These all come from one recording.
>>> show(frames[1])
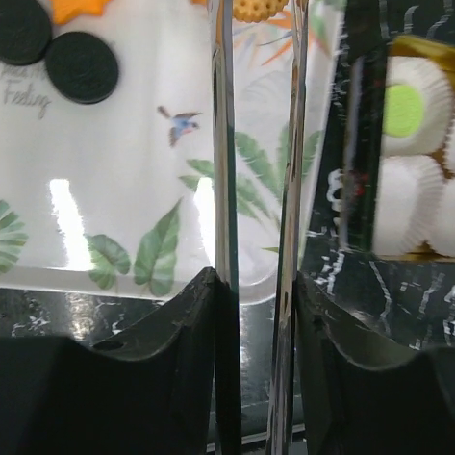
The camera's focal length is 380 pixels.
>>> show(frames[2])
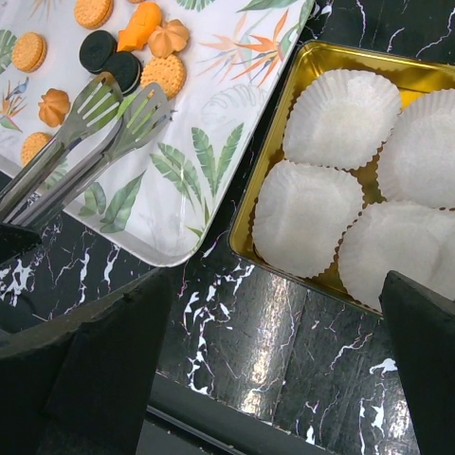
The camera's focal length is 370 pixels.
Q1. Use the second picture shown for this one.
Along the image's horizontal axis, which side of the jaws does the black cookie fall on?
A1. Left

